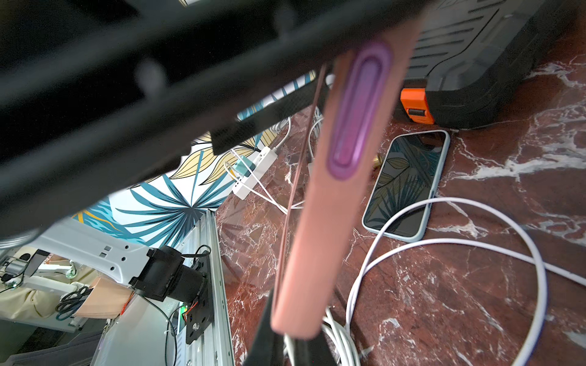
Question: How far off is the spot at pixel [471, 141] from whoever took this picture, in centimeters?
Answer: roughly 25.1 centimeters

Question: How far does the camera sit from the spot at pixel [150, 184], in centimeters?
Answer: roughly 65.0 centimeters

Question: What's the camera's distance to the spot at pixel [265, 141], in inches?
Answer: roughly 29.2 inches

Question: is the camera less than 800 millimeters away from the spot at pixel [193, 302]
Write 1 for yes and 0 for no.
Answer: 1

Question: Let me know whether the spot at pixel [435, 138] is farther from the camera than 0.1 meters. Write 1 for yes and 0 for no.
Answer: 1

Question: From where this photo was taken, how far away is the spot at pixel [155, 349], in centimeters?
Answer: roughly 46.5 centimeters

